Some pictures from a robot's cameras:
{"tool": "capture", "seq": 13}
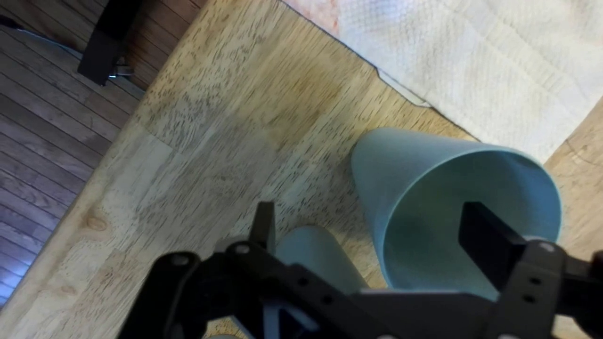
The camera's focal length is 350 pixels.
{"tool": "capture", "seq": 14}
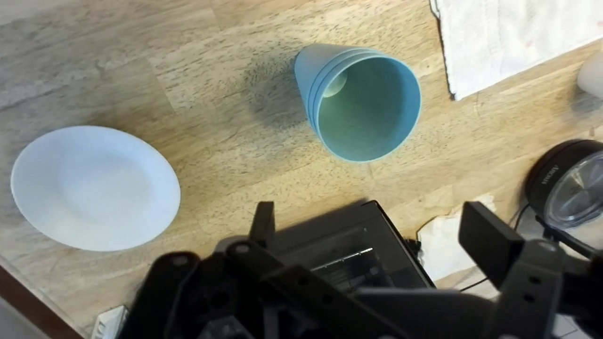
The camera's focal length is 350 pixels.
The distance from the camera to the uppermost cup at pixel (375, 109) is 0.336 m.
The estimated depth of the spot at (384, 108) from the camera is 0.322 m.
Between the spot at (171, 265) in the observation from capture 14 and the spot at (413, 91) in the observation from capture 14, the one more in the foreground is the spot at (171, 265) in the observation from capture 14.
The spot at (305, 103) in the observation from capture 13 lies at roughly 0.259 m from the camera.
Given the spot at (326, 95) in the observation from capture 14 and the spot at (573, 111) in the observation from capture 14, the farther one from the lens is the spot at (573, 111) in the observation from capture 14.
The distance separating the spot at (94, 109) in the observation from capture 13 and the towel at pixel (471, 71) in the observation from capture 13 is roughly 1.175 m.
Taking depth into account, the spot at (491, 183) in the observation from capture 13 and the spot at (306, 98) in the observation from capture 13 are 0.136 m apart.
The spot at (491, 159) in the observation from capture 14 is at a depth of 0.547 m.
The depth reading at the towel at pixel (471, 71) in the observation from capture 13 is 0.263 m.
